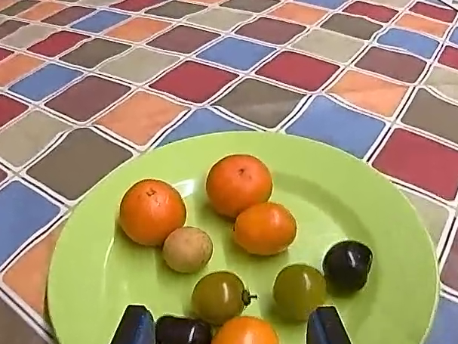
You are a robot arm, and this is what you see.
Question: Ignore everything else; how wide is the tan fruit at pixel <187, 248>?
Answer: 2.7 cm

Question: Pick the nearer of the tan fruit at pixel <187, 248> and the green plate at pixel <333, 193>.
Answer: The tan fruit

